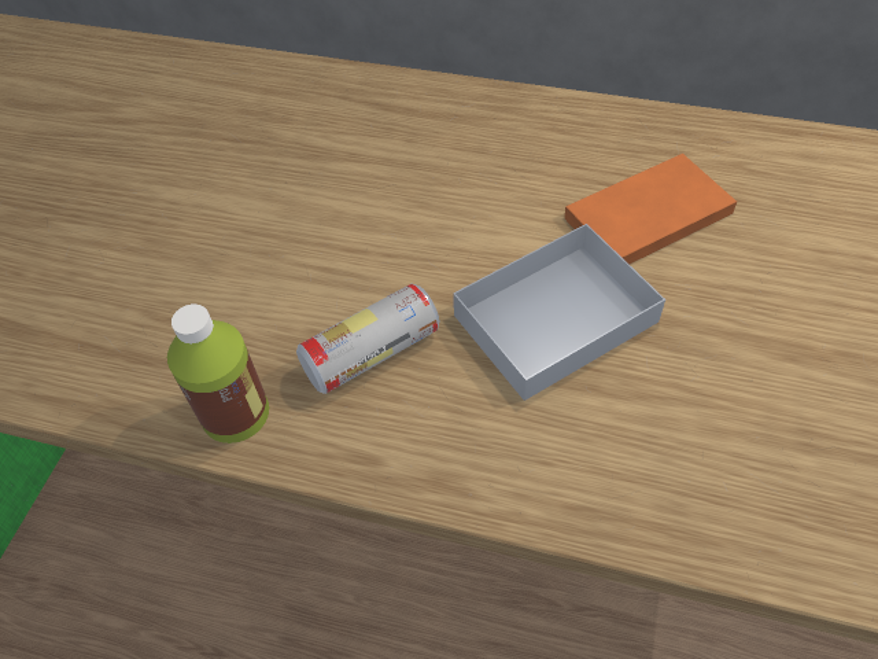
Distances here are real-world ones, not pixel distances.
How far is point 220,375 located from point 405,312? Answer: 7.4 inches.
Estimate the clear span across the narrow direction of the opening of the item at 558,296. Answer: 4.7 inches.
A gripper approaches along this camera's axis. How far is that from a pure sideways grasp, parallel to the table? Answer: 54°.
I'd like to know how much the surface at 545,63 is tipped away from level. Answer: 90°.
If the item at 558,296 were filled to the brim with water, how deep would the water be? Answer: 1.4 inches.
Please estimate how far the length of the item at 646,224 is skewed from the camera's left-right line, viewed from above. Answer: 29°.
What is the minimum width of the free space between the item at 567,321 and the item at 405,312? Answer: 1.0 inches.
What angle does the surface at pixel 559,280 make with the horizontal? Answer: 0°.
